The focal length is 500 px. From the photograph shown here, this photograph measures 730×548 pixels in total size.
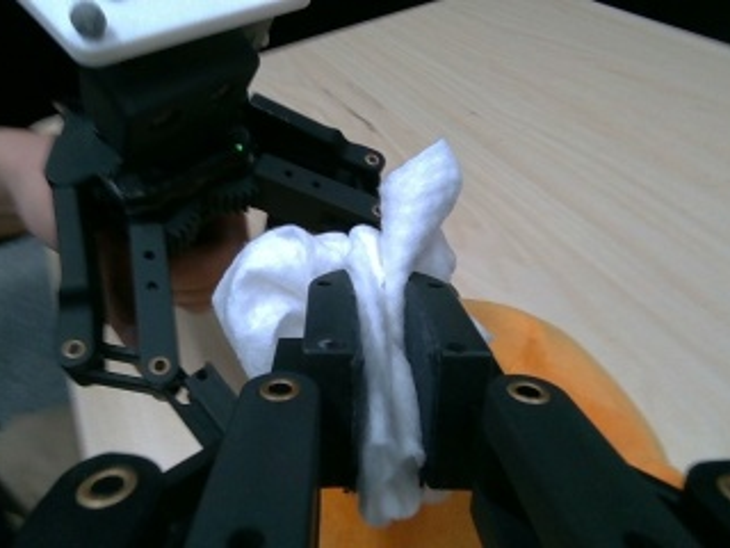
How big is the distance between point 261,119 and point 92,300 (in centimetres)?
8.4

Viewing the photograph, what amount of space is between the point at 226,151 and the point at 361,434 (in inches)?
4.56

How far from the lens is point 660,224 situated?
320 mm

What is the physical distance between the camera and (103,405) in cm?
24.3

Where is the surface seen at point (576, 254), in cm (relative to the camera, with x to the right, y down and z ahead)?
(12.5, -1.2, 30.6)

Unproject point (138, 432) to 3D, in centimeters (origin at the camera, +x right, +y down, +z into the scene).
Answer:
(-11.1, 7.8, 23.4)

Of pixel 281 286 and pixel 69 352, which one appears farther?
pixel 69 352

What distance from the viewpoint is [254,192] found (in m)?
0.17

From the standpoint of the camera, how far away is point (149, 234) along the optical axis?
0.15 m

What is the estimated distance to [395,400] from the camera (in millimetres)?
85

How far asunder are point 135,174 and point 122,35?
1.82 inches

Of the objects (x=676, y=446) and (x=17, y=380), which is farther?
(x=17, y=380)

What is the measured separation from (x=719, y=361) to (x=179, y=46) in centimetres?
27.4

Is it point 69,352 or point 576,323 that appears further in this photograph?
point 576,323

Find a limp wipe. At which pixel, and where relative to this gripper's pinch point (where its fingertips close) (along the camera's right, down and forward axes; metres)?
[391, 343], offset (0.005, 0.006, -0.019)

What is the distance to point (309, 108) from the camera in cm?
44.0

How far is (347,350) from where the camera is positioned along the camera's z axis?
0.241ft

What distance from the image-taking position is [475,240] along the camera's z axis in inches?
12.45
